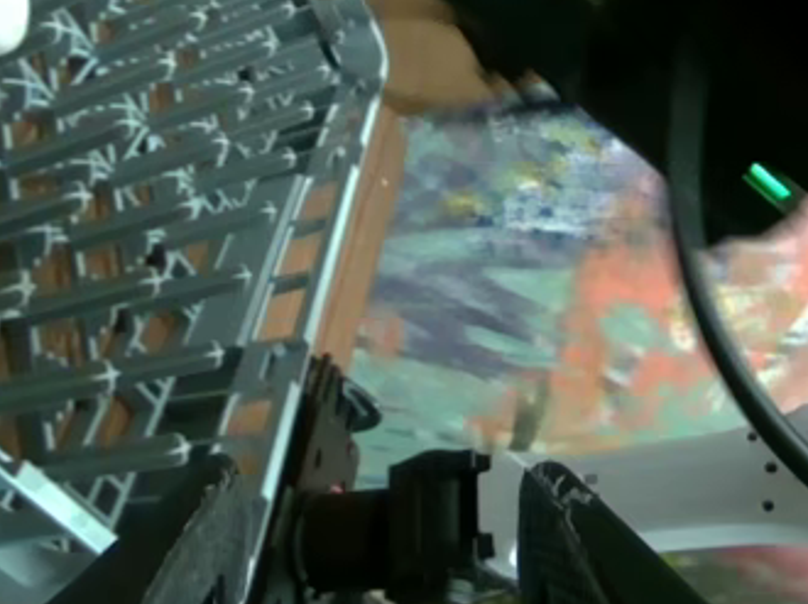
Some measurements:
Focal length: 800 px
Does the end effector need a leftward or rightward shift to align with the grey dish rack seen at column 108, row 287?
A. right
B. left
B. left

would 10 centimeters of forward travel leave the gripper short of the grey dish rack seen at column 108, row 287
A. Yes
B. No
A. Yes

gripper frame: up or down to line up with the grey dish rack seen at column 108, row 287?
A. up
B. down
B. down

